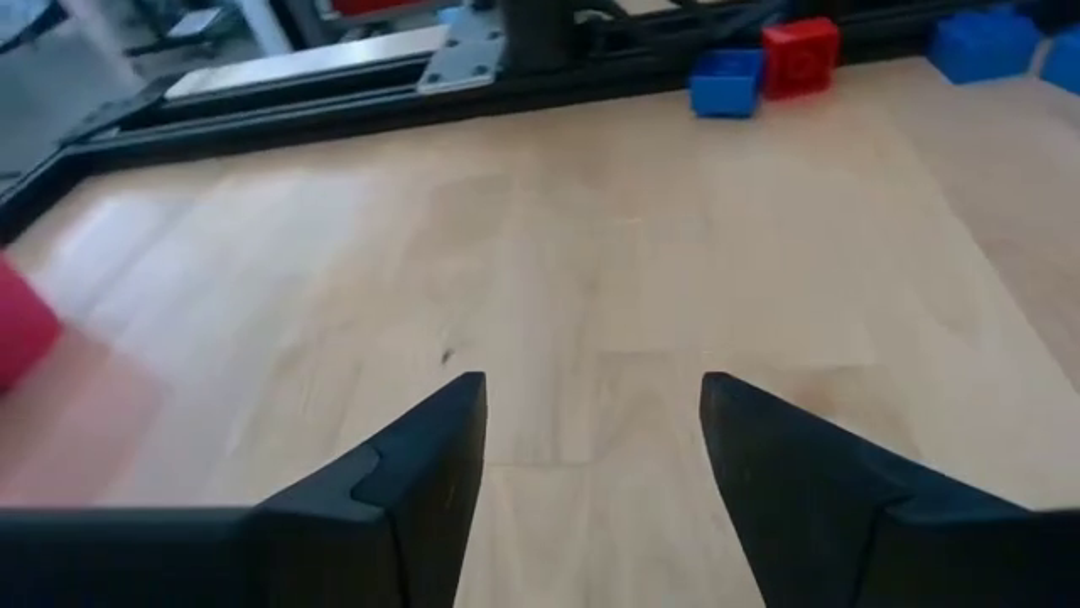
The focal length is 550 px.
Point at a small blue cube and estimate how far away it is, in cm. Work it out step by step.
Location: (726, 76)
Edge pixels: (689, 83), (758, 83)
Span in pixels = 758 - 689 = 69 px
True span ≈ 3.4 cm
Depth = focal length × true span / span in pixels = 550 × 3.4 / 69 = 27.1 cm
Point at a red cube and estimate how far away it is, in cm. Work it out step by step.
Location: (804, 41)
Edge pixels: (766, 58), (836, 58)
Span in pixels = 836 - 766 = 70 px
True span ≈ 3.5 cm
Depth = focal length × true span / span in pixels = 550 × 3.5 / 70 = 27.5 cm
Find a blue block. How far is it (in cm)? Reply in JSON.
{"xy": [984, 44], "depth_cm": 25.6}
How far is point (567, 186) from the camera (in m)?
0.275
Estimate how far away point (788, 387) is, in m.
0.175
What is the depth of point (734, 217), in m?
0.235
